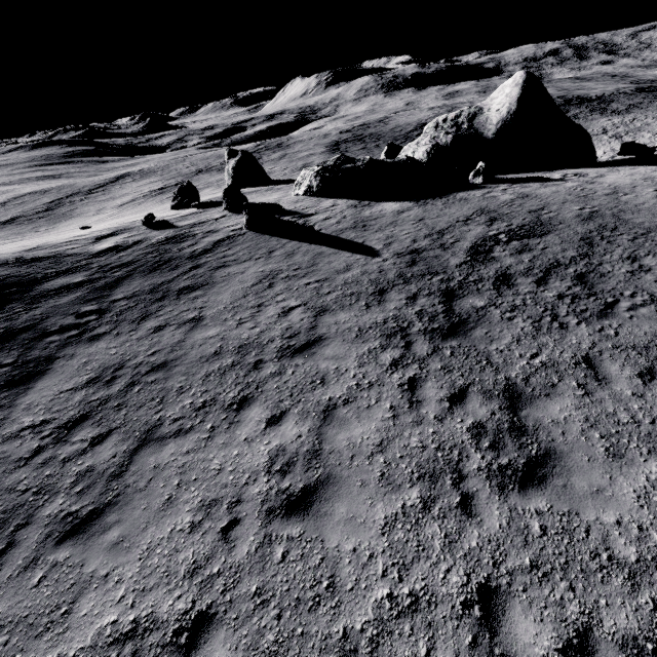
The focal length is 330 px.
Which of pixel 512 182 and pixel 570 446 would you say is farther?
pixel 512 182

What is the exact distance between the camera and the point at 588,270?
1061cm

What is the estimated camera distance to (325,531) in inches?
218

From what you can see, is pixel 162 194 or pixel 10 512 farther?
pixel 162 194

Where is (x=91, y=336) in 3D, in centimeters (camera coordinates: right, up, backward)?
(-783, -25, -1088)

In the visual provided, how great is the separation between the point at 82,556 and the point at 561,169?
97.3ft

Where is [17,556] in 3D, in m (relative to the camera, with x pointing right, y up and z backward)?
(-5.50, -4.04, -5.82)

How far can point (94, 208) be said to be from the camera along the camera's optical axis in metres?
49.9

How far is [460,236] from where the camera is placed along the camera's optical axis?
13.7m

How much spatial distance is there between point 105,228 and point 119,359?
1585cm

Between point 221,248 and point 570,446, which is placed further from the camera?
point 221,248

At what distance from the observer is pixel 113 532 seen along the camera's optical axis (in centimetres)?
596

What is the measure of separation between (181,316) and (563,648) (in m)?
11.5

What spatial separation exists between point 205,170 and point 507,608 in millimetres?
68100

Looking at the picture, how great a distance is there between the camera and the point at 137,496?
6441 millimetres

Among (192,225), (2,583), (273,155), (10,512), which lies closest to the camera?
(2,583)

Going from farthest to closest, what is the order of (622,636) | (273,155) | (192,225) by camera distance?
(273,155) > (192,225) > (622,636)

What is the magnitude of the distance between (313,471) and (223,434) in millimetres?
2291

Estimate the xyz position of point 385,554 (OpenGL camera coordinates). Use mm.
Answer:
(896, -3558, -5164)

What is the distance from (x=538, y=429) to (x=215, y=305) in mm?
9965

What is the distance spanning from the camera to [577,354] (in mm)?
7895

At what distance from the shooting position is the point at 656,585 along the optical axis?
4.46 m

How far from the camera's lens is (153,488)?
21.4ft
